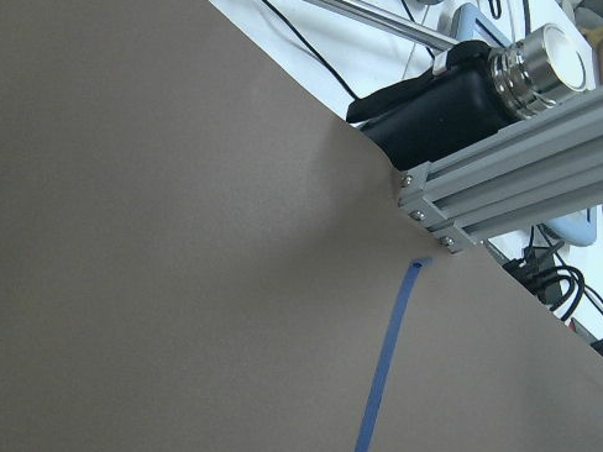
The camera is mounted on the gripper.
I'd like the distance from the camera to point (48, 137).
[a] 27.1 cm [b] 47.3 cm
[a]
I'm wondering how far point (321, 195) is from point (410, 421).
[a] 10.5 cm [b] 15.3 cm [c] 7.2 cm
[b]
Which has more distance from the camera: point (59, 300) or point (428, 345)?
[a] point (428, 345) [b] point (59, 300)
[a]
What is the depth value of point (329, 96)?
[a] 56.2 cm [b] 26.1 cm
[a]
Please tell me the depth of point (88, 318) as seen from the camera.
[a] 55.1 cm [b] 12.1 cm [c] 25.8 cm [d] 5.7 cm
[c]
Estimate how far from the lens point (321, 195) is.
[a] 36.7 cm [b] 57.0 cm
[a]
